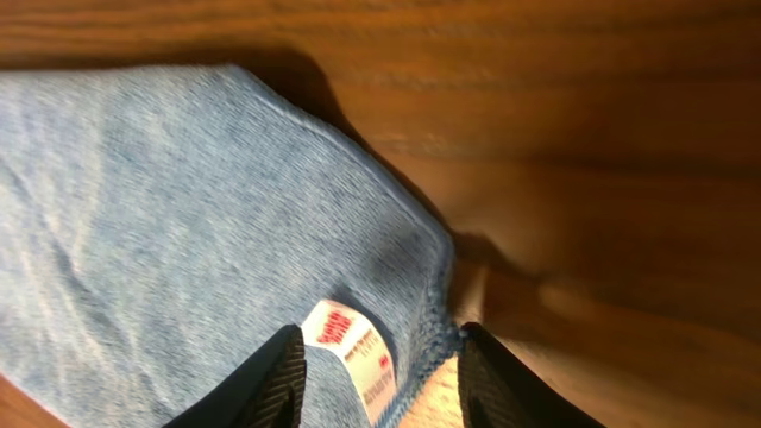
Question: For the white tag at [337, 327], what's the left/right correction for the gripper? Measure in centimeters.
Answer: 1.2cm to the left

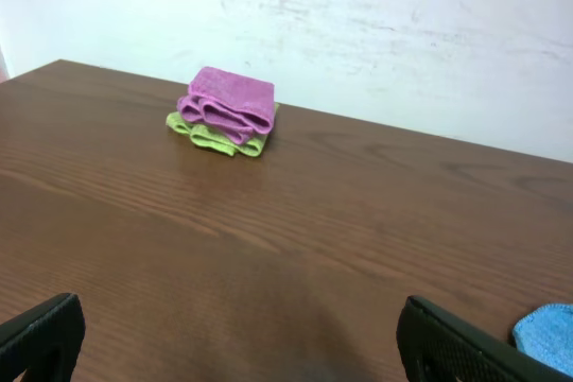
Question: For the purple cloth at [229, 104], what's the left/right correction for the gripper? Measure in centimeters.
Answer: 1.0cm to the left

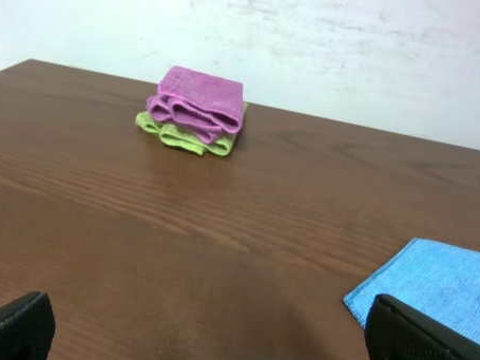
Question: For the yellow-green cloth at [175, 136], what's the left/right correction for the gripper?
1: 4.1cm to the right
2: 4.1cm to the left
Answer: 2

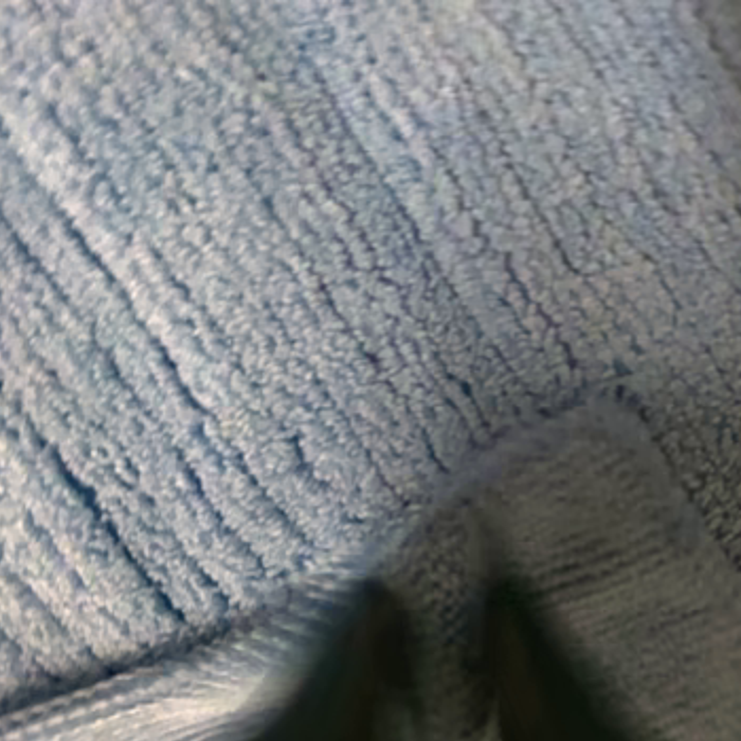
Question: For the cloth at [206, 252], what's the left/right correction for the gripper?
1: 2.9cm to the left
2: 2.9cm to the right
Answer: 1

